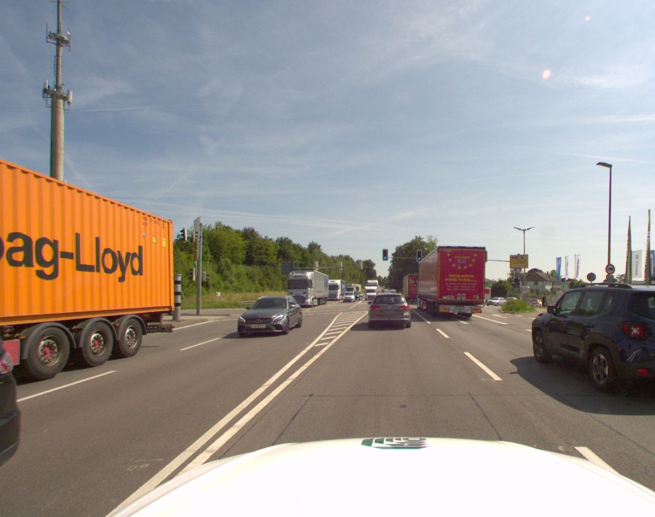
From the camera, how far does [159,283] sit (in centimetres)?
1300

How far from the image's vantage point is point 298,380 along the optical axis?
689 centimetres

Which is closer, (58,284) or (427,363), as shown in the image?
(427,363)

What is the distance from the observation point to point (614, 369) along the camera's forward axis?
4.96m

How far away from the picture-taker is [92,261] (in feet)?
33.1

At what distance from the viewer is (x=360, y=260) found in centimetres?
5614

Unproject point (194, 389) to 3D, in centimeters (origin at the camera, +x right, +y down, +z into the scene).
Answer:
(-217, 218, 693)

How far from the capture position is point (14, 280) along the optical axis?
8058 mm

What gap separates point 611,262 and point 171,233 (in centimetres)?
2133

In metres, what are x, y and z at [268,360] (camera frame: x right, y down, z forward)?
(-1.30, 2.35, 9.33)

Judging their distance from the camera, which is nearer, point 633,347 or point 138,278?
point 633,347

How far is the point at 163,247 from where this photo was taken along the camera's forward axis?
13.4 m

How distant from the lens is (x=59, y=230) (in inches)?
360

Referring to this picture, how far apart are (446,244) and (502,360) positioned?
1297 centimetres

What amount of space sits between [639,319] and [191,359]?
9.43 meters

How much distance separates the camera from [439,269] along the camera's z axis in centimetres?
2010

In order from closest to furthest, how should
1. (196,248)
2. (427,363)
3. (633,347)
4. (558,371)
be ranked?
(633,347)
(558,371)
(427,363)
(196,248)

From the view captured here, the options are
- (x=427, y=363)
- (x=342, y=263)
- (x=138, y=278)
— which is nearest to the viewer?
(x=427, y=363)

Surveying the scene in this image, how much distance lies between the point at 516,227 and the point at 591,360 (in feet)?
125

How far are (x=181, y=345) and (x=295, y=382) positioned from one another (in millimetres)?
7795

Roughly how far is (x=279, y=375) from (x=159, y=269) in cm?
715

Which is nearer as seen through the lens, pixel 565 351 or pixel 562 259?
pixel 565 351

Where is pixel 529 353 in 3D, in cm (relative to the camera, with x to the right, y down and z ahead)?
(492, 227, 883)
